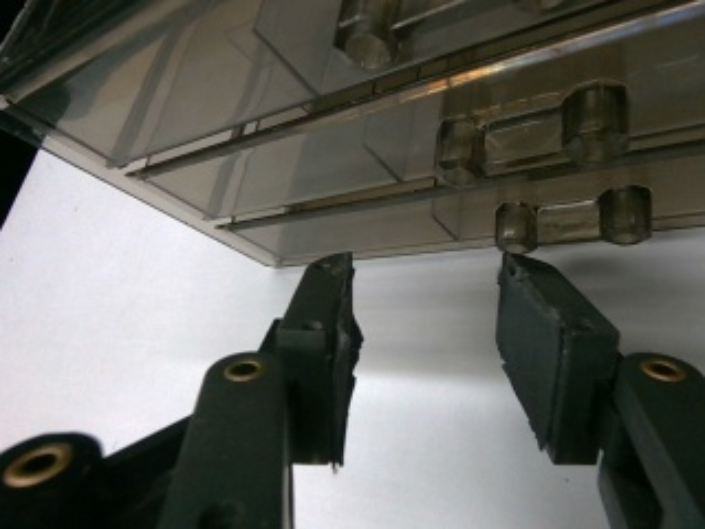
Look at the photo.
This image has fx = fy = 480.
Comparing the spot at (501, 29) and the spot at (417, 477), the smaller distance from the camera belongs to the spot at (501, 29).
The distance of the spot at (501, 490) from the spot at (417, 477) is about two centimetres.
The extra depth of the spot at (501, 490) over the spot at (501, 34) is four centimetres.
